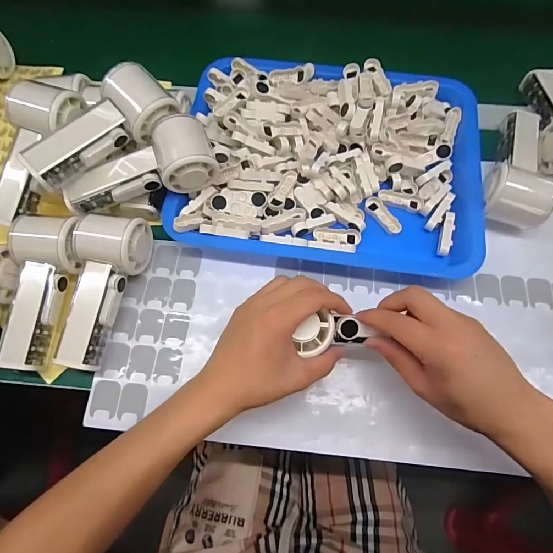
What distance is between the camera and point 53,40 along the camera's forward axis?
2.511ft

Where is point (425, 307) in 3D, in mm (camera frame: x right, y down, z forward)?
(110, 23, 271)

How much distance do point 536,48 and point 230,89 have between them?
886mm

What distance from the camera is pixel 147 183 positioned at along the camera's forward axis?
36.5 cm

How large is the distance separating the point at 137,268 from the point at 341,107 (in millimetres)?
293

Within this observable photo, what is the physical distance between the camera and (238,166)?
1.315 feet

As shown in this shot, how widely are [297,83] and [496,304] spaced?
1.098 feet

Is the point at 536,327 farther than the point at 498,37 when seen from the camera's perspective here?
No

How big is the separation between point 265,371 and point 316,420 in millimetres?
100

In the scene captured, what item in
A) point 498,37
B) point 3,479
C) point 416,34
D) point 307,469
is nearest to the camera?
point 307,469

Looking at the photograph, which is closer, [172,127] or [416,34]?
[172,127]

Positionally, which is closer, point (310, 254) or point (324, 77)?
point (310, 254)

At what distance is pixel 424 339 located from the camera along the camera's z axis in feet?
0.85

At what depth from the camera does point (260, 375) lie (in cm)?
27.4

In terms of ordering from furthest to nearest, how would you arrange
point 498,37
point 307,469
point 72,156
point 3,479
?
point 498,37
point 3,479
point 307,469
point 72,156

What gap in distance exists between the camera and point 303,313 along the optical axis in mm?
282

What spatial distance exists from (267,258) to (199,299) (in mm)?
84

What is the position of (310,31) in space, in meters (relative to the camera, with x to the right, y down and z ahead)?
(0.102, -0.738, 1.102)

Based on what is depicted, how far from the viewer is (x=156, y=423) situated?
0.27 m

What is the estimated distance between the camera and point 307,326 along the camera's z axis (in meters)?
0.31

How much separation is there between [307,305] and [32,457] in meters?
0.71

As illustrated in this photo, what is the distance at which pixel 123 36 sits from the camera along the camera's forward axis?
0.90 metres

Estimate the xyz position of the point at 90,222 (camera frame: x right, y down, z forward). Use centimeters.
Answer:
(-18.5, -5.4, 36.5)
